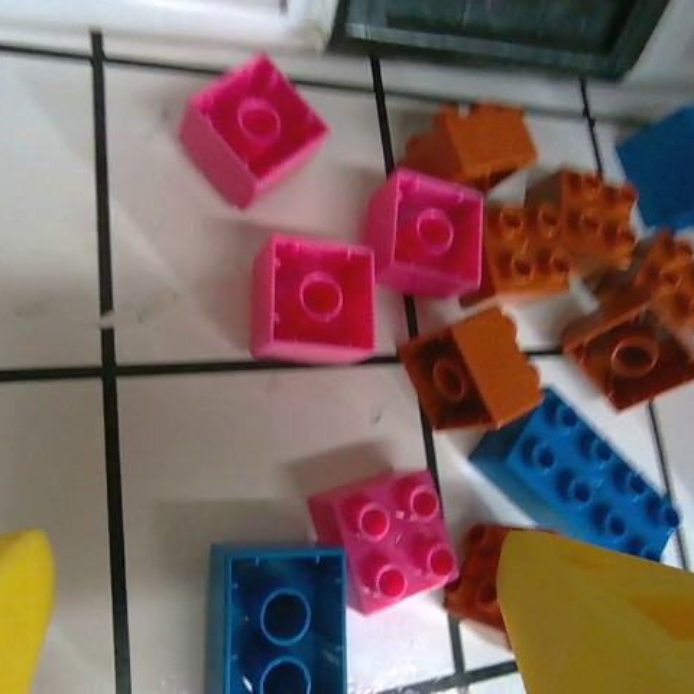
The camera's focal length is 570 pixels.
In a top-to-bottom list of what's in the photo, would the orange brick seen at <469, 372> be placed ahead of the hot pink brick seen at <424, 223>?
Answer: no
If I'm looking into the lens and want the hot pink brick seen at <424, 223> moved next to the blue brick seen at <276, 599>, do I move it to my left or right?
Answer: right
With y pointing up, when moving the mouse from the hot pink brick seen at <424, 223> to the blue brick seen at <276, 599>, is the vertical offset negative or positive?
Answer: negative
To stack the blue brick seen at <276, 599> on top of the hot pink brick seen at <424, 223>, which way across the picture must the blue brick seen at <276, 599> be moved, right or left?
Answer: right
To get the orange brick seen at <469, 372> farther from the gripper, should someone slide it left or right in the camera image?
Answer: right
